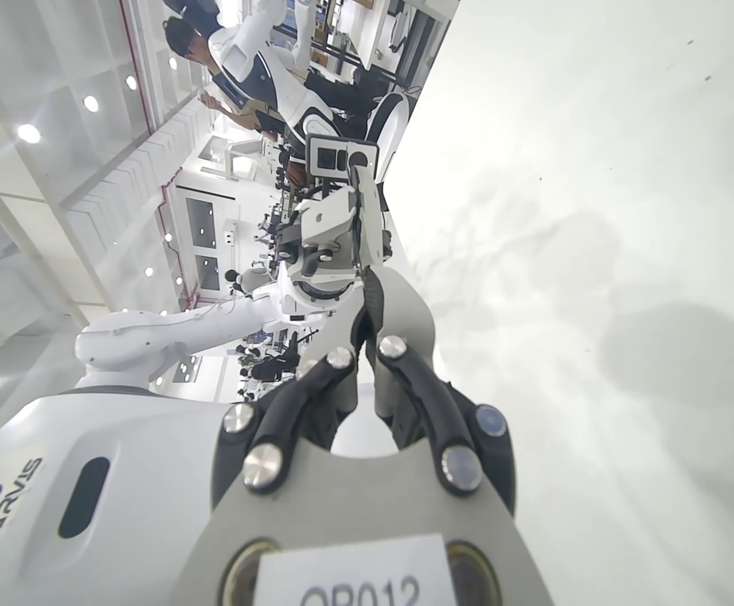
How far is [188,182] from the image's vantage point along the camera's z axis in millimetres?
4622

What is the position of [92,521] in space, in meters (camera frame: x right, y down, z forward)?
(-0.309, 0.254, 0.268)

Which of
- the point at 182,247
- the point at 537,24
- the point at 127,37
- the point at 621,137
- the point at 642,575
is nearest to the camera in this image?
the point at 642,575

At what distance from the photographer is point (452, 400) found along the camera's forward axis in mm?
72

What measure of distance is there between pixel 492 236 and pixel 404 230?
7.89 inches

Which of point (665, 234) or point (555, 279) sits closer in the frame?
point (665, 234)

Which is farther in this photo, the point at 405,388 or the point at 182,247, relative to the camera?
the point at 182,247

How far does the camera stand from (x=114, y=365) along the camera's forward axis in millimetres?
412

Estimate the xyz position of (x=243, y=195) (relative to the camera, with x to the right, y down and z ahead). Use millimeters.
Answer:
(-2547, -1684, 4795)

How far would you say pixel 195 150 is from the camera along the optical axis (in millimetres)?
4731

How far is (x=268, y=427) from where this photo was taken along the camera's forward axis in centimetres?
6.4

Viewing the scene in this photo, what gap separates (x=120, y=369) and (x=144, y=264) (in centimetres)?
539.2

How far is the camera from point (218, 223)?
16.072 ft

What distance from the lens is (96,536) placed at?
0.264 meters

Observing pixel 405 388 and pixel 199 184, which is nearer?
pixel 405 388

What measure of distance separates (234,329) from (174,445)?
21.7 cm

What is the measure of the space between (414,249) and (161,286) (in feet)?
20.140

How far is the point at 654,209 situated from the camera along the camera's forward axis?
14.5 centimetres

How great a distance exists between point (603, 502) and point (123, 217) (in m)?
5.463

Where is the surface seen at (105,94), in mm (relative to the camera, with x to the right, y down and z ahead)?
(-3716, -2604, 3441)

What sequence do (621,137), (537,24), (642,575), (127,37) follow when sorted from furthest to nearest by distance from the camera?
(127,37) > (537,24) > (621,137) > (642,575)

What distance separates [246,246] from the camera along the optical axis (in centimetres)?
511.6

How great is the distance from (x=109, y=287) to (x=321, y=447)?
5.532m
